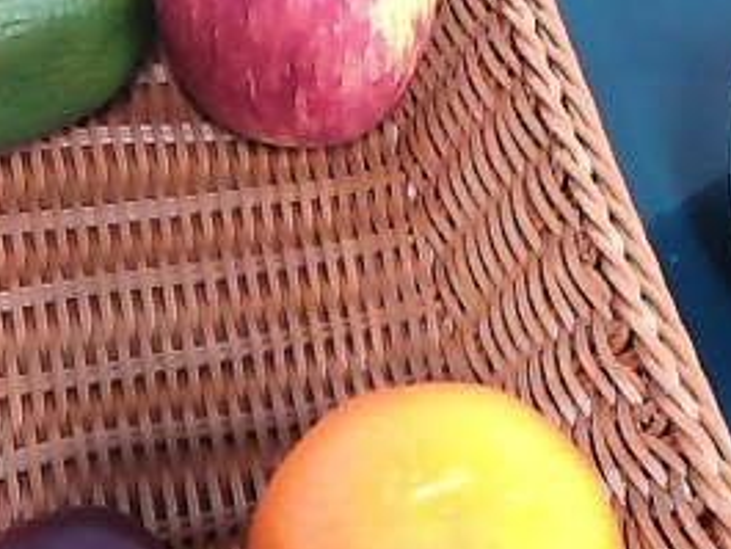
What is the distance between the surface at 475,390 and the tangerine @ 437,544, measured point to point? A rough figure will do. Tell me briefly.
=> About 39 millimeters apart.
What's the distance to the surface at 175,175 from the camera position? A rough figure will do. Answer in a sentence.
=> The surface at 175,175 sits about 347 millimeters away.
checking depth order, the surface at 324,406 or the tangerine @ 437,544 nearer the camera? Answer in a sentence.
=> I'd say the tangerine @ 437,544.
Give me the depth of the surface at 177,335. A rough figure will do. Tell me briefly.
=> About 322 millimeters from the camera.
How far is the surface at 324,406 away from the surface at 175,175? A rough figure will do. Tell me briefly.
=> 79 millimeters
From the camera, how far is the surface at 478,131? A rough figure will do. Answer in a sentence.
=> I'd estimate 329 millimeters.
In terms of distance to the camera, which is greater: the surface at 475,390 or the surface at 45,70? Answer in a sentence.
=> The surface at 45,70 is further away.
